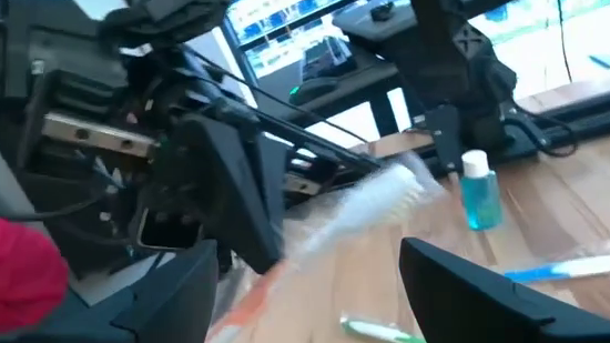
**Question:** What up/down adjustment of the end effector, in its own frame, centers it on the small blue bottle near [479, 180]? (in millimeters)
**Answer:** down by 66

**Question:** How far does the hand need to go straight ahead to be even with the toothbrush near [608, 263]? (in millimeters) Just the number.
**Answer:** 168

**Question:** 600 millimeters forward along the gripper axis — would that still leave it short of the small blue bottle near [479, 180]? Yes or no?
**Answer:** No.

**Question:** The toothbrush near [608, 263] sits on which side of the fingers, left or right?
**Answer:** right

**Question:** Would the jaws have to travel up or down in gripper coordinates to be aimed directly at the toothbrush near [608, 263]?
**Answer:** down

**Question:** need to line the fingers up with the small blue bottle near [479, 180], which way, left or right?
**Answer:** right

